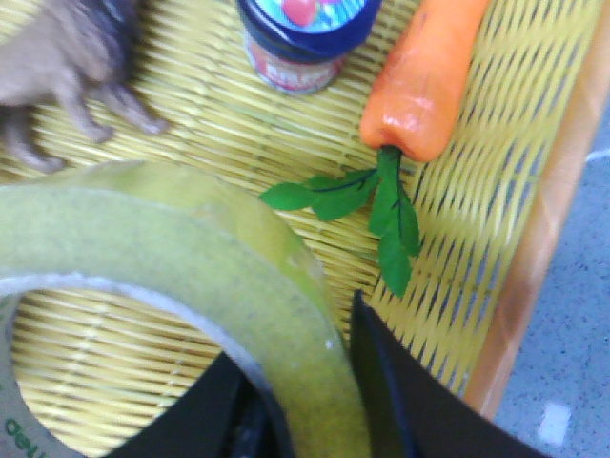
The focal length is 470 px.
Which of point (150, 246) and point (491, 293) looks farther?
point (491, 293)

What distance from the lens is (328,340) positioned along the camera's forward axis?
87mm

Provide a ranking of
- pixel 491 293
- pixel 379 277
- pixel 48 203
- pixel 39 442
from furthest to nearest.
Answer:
pixel 379 277 > pixel 491 293 > pixel 39 442 > pixel 48 203

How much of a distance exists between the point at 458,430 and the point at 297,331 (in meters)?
0.031

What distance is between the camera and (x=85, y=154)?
0.715 ft

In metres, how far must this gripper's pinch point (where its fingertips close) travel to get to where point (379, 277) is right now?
0.127

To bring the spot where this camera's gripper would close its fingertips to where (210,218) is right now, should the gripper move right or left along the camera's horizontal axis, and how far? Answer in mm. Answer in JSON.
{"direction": "left", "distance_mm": 19}

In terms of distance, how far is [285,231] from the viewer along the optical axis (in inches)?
3.93

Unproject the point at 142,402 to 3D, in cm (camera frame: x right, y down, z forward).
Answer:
(-7.5, 8.7, 22.3)

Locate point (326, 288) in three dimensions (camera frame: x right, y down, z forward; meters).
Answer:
(0.005, 0.015, 0.101)

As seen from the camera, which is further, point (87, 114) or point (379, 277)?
point (379, 277)

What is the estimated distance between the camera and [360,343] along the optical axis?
0.099 meters

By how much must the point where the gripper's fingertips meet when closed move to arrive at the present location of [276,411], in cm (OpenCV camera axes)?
(-0.8, 0.4, -3.0)

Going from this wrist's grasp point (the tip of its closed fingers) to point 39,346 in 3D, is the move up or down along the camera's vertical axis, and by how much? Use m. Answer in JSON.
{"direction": "down", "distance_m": 0.027}

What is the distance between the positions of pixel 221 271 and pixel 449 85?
158 mm

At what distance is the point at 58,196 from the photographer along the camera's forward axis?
0.249 feet

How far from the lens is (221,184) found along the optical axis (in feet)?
0.336

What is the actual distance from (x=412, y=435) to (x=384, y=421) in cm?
1.2

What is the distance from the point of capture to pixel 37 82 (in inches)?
7.42

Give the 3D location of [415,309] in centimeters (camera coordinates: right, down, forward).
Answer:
(5.2, 4.2, 21.4)

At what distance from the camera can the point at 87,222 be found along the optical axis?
0.076 meters

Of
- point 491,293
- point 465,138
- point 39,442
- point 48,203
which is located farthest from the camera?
point 465,138

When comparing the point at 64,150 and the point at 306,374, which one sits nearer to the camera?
the point at 306,374

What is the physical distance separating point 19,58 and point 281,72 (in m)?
0.104

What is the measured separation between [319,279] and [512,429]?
0.713 ft

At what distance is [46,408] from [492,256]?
20.8 centimetres

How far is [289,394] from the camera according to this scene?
8.5cm
